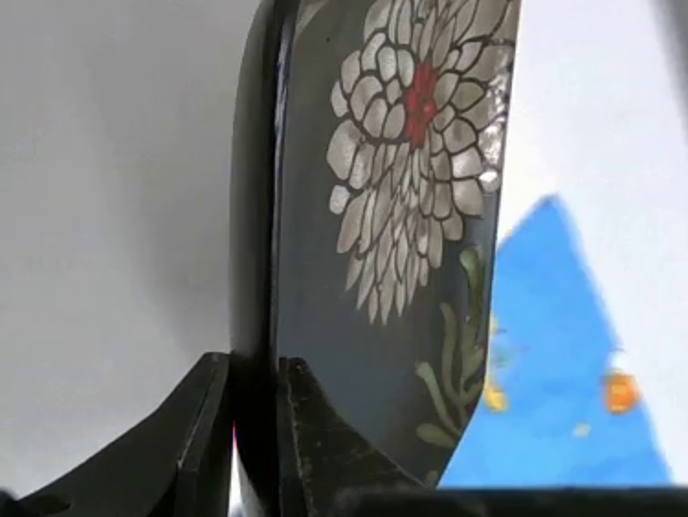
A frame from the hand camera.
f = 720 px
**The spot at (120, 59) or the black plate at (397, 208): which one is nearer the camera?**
the black plate at (397, 208)

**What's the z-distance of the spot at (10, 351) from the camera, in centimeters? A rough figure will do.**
about 24cm

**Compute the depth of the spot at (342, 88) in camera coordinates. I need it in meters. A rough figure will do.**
about 0.15m

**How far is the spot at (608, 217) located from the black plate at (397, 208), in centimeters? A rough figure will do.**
about 30cm

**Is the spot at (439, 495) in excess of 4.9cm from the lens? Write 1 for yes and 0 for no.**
0

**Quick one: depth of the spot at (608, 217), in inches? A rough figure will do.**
about 18in

